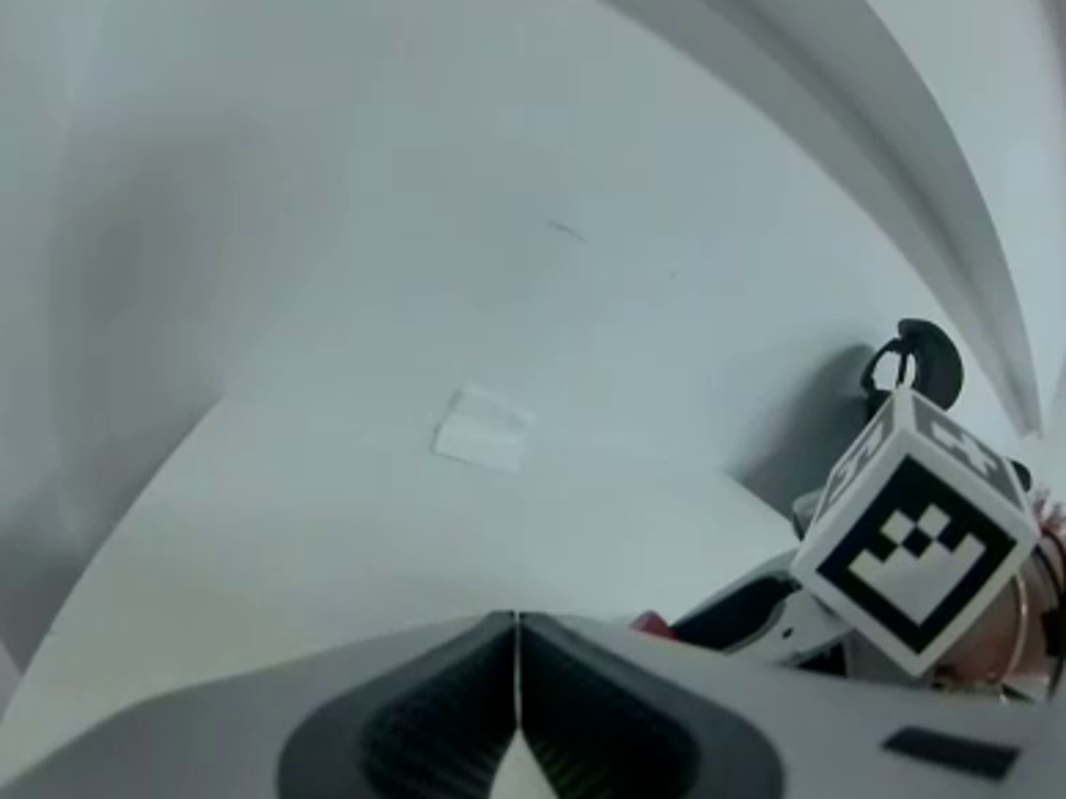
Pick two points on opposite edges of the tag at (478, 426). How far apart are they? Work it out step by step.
True span ~ 12.3 cm
Edge pixels: (442, 414), (531, 444)
Span in pixels = sqrt((531 - 442)**2 + (444 - 414)**2) = 94 px
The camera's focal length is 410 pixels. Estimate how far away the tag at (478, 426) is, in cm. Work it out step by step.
Distance = focal length * true span / span in pixels = 410 * 12.3 / 94 = 53.6 cm
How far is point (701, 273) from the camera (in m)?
0.543
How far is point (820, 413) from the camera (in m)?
0.773
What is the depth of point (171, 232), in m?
0.324
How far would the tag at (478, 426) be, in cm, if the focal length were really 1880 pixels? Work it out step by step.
Distance = focal length * true span / span in pixels = 1880 * 12.3 / 94 = 246.0 cm
